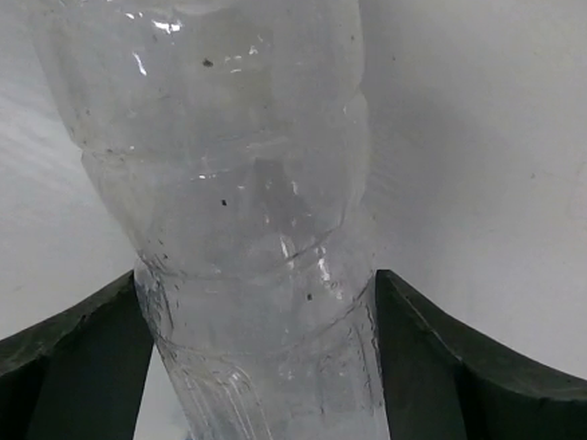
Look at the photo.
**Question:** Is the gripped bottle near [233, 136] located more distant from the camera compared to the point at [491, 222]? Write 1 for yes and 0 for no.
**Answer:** 0

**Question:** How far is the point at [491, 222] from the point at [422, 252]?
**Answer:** 2.8 cm

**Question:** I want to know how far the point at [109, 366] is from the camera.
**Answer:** 10.9 cm

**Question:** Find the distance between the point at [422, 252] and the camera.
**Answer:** 20.2 cm

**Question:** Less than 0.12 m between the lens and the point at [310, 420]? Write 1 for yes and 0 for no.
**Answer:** 0

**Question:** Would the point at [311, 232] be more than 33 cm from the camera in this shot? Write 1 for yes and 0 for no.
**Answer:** 0

